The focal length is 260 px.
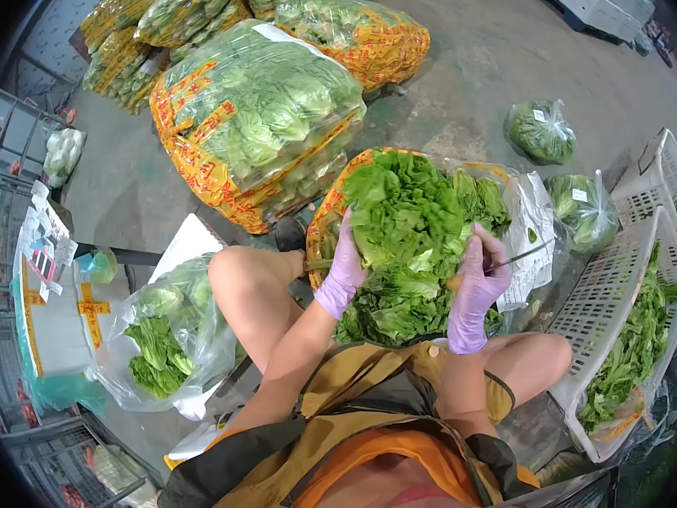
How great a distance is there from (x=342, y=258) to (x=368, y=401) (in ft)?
0.90

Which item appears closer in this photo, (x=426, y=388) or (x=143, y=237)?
(x=426, y=388)

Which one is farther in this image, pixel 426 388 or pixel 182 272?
pixel 182 272

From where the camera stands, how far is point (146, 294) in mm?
570

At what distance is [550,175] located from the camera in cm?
71.5

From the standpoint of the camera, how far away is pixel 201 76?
0.44 meters

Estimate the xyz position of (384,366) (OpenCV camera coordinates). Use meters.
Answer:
(0.090, 0.225, 0.478)

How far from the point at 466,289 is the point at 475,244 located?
0.05 metres

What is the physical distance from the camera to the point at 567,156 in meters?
0.61

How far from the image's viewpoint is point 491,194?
2.224 ft

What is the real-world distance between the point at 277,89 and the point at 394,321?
2.033 feet

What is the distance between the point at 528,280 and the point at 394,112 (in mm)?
731

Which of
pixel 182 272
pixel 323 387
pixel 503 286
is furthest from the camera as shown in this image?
pixel 182 272

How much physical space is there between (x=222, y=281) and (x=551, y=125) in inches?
40.95

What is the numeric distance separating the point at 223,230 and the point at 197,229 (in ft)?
0.53

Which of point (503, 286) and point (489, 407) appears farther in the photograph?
point (489, 407)

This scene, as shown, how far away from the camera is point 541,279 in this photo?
2.089ft

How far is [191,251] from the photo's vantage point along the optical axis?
0.74 metres

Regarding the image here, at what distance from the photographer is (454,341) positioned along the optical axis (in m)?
0.31

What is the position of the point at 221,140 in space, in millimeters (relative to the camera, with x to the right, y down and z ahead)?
(-228, -216, 429)

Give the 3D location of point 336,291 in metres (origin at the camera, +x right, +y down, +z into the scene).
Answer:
(-0.003, 0.056, 0.389)

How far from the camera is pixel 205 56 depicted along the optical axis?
1.473 ft

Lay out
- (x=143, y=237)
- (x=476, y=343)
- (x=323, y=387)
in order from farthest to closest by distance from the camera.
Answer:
(x=143, y=237) → (x=323, y=387) → (x=476, y=343)
